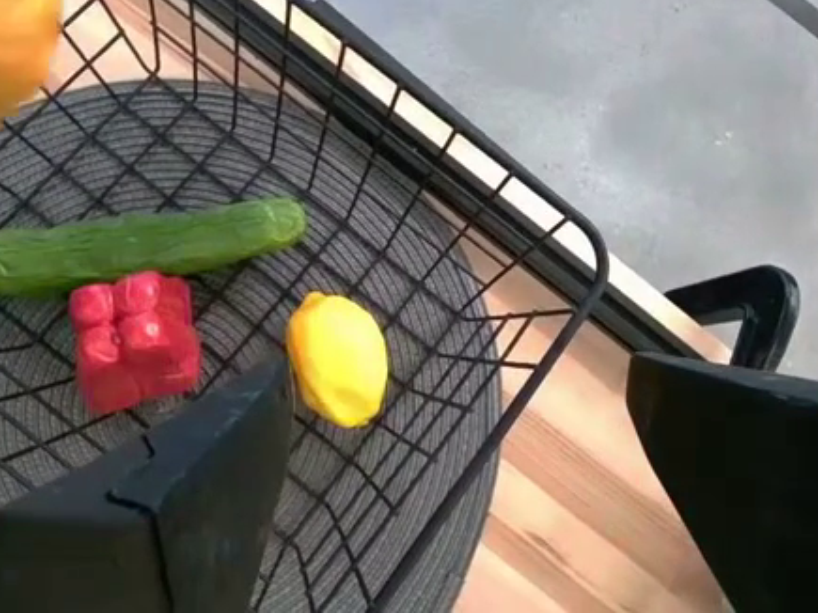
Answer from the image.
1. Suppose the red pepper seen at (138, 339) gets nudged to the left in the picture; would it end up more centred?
no
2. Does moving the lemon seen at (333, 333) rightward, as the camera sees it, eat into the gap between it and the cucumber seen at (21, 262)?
no
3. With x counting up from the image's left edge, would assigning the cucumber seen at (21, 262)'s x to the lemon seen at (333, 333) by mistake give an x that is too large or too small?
too small
